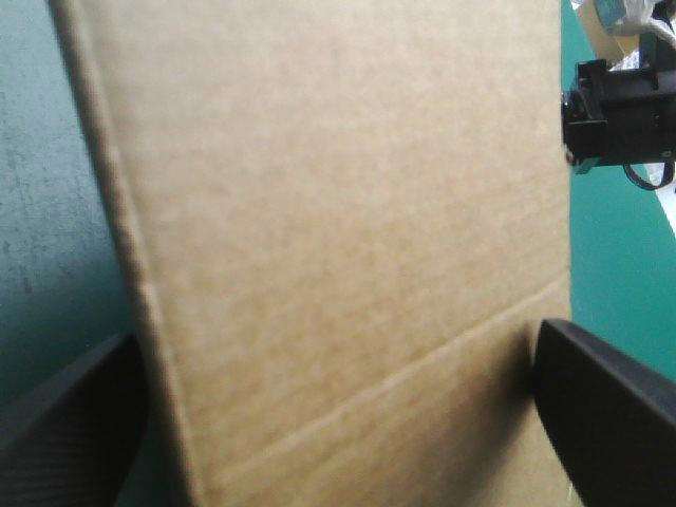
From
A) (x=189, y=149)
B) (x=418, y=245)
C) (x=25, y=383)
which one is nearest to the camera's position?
(x=189, y=149)

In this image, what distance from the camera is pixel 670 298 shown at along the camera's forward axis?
0.71 meters

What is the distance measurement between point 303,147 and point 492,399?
0.07 metres

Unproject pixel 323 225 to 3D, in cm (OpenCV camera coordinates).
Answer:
(-0.2, 0.0, 8.6)

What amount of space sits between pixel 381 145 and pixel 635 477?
6.8 cm

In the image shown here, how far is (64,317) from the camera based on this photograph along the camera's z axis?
28.4 centimetres

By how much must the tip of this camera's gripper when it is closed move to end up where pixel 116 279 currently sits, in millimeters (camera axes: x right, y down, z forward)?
(-128, -1, 185)

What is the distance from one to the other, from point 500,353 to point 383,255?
0.04m

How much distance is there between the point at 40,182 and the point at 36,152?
0.02m

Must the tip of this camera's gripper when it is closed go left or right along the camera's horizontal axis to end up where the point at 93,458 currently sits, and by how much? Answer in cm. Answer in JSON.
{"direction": "left", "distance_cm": 4.6}

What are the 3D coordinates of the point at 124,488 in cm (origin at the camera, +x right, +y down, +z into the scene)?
(-11.1, 13.8, 27.9)

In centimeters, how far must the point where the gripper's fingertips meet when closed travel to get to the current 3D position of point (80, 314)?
22.0

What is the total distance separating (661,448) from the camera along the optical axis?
0.253 ft

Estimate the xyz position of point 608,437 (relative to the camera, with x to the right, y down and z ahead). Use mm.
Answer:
(48, 37, 92)

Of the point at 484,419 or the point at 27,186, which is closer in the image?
the point at 484,419

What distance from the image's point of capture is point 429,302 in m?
0.10

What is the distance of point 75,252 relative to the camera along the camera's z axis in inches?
11.66

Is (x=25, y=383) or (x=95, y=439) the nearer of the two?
(x=95, y=439)

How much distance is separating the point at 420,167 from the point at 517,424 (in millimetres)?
70

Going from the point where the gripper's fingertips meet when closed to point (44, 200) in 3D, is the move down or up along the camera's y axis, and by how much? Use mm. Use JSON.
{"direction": "up", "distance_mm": 47}

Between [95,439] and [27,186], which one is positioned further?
[27,186]

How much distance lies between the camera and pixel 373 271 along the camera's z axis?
93 millimetres

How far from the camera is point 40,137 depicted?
30.5cm

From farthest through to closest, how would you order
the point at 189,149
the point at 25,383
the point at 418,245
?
the point at 25,383 > the point at 418,245 > the point at 189,149

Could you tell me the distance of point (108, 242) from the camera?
1.012ft

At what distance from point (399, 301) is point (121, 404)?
2.37 inches

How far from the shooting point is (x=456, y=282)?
0.11 meters
